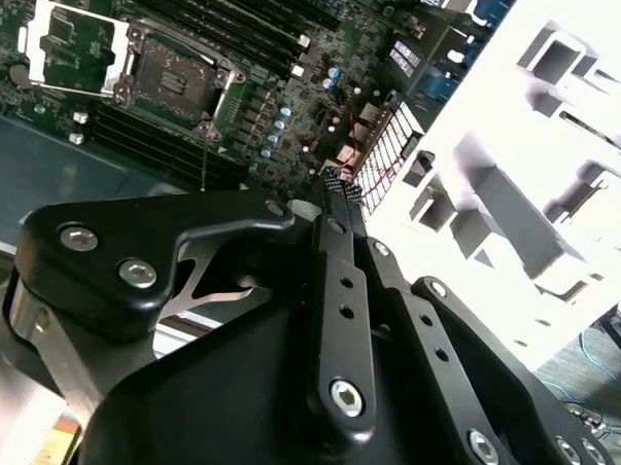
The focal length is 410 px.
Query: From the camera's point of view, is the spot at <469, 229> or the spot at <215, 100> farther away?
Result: spot at <469, 229>
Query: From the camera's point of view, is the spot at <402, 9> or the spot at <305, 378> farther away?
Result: spot at <402, 9>
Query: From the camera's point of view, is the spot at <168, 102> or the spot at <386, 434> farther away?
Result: spot at <168, 102>
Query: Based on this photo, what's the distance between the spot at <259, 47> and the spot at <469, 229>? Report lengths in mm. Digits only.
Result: 257
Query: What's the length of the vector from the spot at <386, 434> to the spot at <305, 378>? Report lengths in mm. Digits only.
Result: 18
